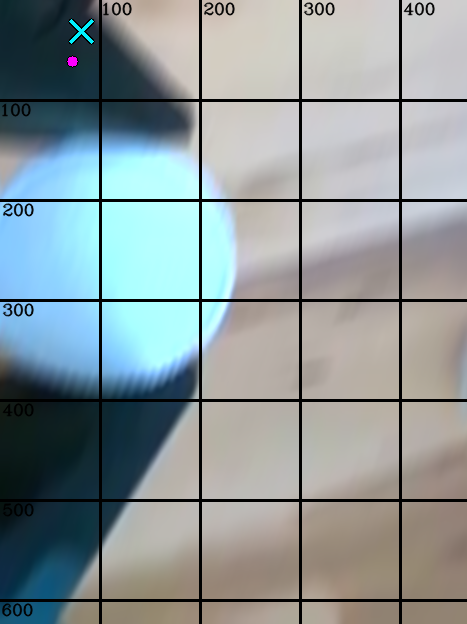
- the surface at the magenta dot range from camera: 2.8 inches
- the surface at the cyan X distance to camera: 2.9 inches
